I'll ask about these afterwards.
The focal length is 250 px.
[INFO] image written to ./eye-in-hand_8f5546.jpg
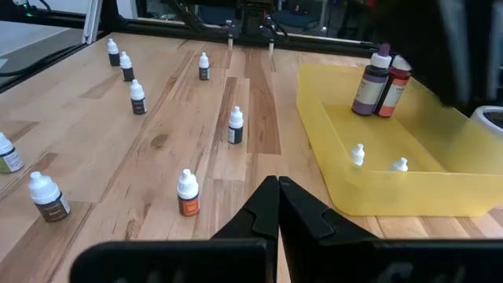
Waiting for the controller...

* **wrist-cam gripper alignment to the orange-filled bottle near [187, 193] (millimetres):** left 67 and down 66
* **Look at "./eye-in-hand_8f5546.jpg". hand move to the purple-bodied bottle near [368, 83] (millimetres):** right 176, up 2 and forward 314
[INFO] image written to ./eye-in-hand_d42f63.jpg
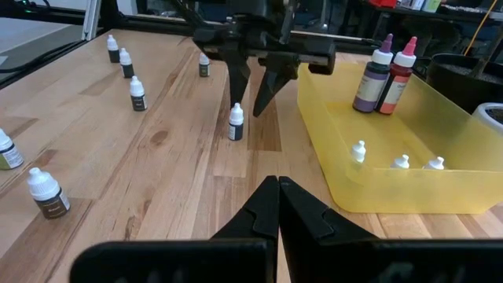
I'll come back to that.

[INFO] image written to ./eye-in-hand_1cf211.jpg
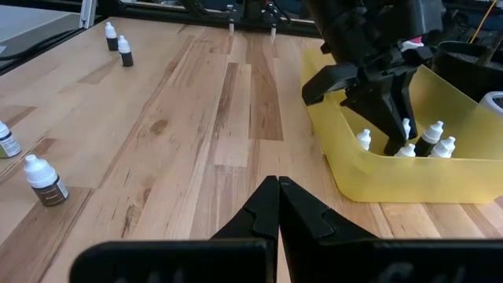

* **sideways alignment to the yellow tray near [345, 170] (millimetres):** right 79
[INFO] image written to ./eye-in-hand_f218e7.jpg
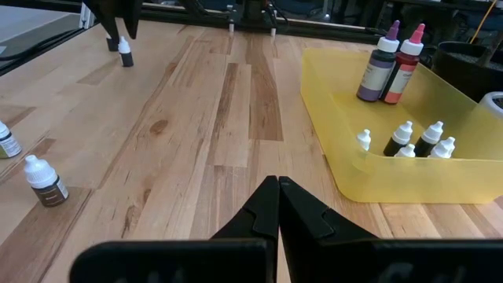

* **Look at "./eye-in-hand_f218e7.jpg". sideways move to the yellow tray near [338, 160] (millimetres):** right 77
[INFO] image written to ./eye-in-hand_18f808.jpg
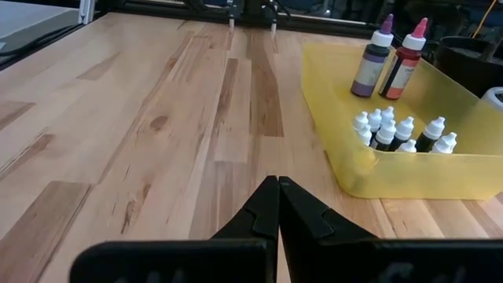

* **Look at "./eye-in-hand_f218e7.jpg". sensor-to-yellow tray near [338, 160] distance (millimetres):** 253
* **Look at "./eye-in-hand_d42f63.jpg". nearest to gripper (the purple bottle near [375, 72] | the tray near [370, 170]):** tray
